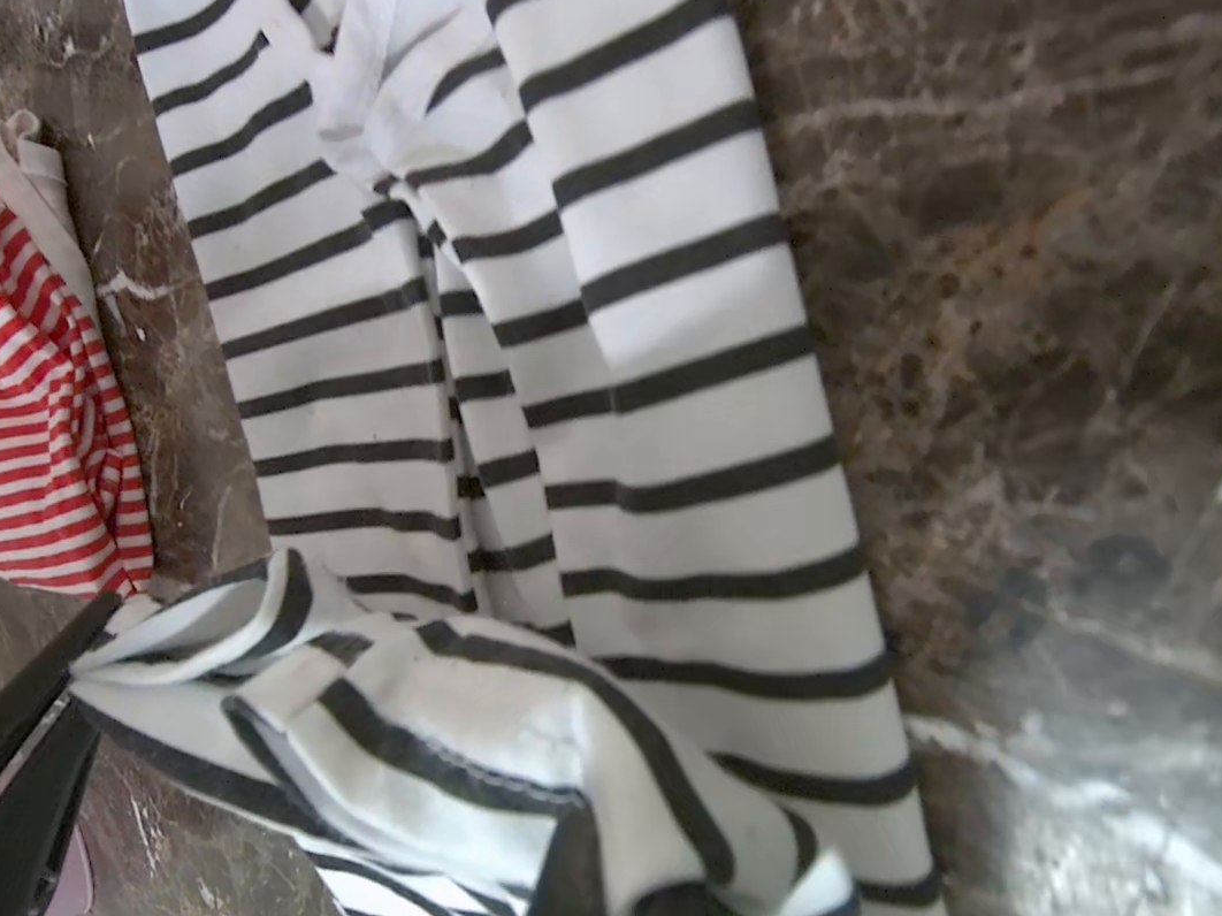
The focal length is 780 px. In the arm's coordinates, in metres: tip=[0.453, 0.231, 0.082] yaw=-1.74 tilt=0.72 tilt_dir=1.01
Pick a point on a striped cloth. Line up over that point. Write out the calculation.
Striped cloth: at (441, 52)
Spot straight below the gripper: (806, 660)
Gap right in the picture ~ -0.086 m
Gap up in the picture ~ 0.102 m
Picture right, in the arm's axes = (cos(yaw), sin(yaw)) = (cos(-1.74), sin(-1.74)) = (-0.168, -0.986)
Picture up, in the arm's axes = (-sin(yaw), cos(yaw)) = (0.986, -0.168)
Move = gap right * picture right + gap up * picture up = -0.086 * (-0.168, -0.986) + 0.102 * (0.986, -0.168) = (0.115, 0.068) m
Goal = tip + move = (0.453, 0.231) + (0.115, 0.068) = (0.568, 0.299) m
Length of the move = sqrt(0.115**2 + 0.068**2) = 0.134 m
Lined up already (within 0.02 m)? 0.134 >= 0.02, so no
